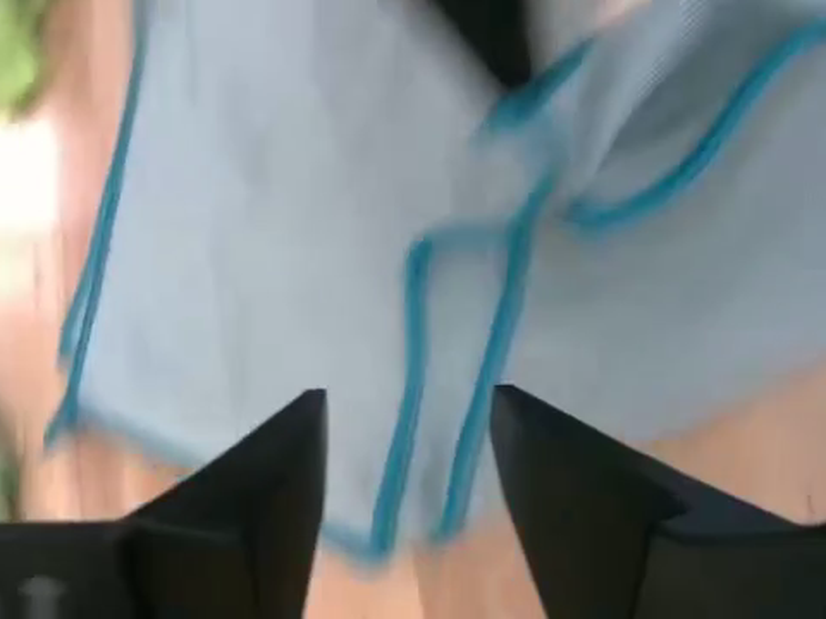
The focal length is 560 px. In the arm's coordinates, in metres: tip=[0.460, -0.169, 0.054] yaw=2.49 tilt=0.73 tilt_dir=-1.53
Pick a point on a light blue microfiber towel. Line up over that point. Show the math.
Light blue microfiber towel: pixel (618, 250)
Where the gripper would land: (492, 414)
Offset right in the image ~ 0.037 m
Offset up in the image ~ 0.042 m
Image right, in the arm's axes = (cos(yaw), sin(yaw)) = (cos(2.49), sin(2.49)) = (-0.795, 0.606)
Image up, in the arm's axes = (-sin(yaw), cos(yaw)) = (-0.606, -0.795)
Move = offset right * image right + offset up * image up = 0.037 * (-0.795, 0.606) + 0.042 * (-0.606, -0.795) = (-0.055, -0.011) m
Goal = tip + move = (0.460, -0.169) + (-0.055, -0.011) = (0.405, -0.180) m
Length of the move = sqrt((-0.055)**2 + (-0.011)**2) = 0.056 m
Lined up before moving (within 0.02 m)? 0.056 >= 0.02, so no
